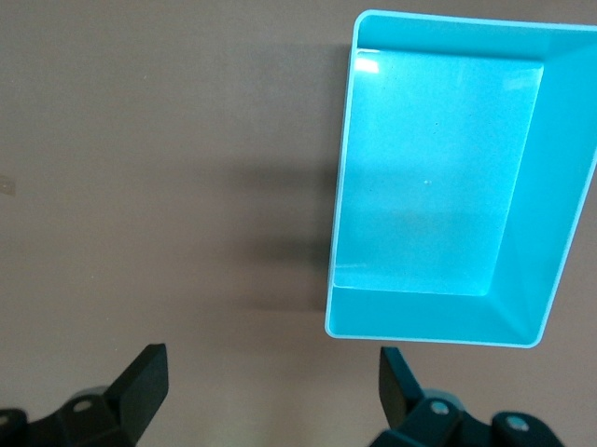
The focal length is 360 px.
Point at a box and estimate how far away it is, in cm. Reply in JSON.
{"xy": [561, 205], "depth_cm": 37.2}
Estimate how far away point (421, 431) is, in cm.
9.5
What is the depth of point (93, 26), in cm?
39.2
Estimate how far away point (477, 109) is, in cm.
41.7
